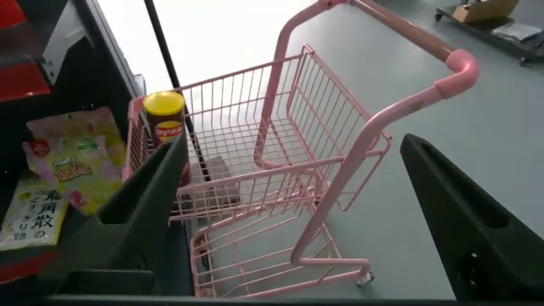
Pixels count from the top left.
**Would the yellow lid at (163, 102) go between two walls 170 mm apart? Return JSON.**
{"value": true}

